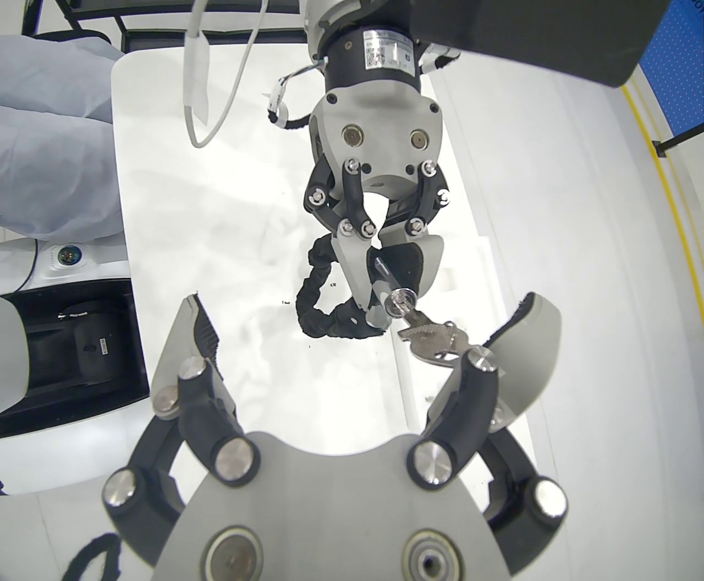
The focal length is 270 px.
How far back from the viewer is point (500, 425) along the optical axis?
0.251 feet

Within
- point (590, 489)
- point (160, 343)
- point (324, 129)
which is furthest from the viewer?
point (590, 489)

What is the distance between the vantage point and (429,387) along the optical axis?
0.422 metres

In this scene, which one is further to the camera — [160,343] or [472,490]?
[472,490]

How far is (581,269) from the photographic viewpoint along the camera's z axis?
1.402 m

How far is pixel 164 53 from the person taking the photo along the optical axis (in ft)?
1.372

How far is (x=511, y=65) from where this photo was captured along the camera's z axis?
5.043 feet

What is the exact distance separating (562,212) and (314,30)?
182.0 centimetres

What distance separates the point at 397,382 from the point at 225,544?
1.426 feet

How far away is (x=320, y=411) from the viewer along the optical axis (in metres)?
0.407

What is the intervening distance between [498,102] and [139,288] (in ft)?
6.236

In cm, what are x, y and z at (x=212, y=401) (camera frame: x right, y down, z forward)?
(-3.6, 3.4, 7.0)

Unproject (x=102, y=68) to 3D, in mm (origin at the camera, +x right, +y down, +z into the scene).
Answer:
(-479, -414, 468)

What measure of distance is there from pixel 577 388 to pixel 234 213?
1759mm

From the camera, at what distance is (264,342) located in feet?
1.322

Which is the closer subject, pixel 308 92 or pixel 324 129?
pixel 324 129

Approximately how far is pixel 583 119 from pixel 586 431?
1.951 metres

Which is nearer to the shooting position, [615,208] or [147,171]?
[147,171]

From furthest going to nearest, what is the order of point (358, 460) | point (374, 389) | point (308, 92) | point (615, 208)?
point (615, 208)
point (308, 92)
point (374, 389)
point (358, 460)

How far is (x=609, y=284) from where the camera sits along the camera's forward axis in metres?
1.444

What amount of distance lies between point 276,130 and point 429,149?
15.20 inches

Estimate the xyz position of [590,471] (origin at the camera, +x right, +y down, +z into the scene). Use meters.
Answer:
(1.278, 1.007, 1.210)

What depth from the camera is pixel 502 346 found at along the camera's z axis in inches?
3.28
